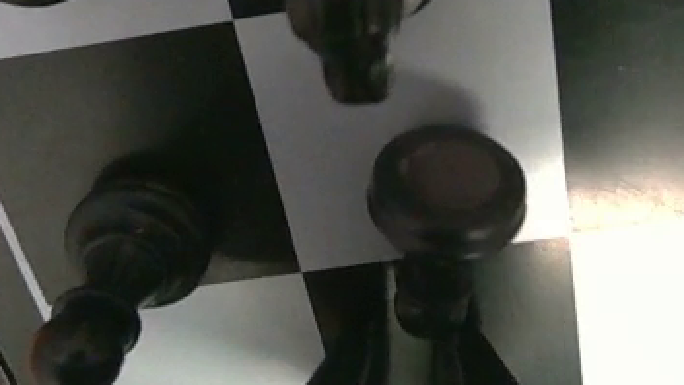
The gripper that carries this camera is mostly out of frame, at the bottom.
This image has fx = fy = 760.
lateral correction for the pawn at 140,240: left
